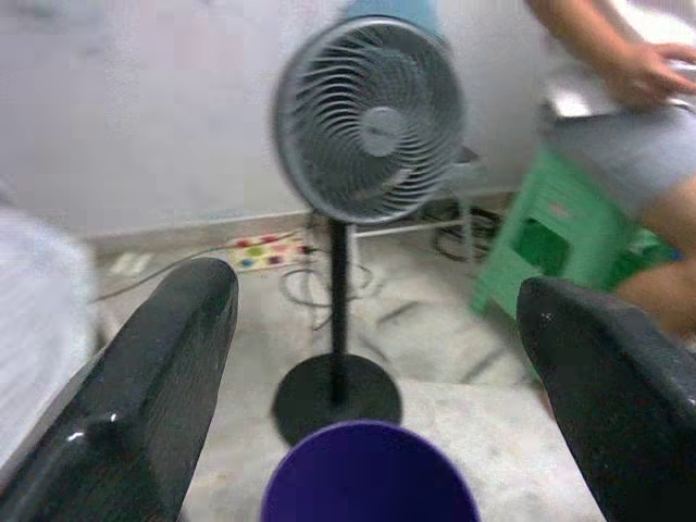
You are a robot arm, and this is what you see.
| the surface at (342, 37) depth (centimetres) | 50.2 |
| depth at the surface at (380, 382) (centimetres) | 104.4 |
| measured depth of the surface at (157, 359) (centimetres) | 6.2 |
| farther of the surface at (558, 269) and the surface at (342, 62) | surface at (558, 269) |
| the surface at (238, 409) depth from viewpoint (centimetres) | 98.3 |
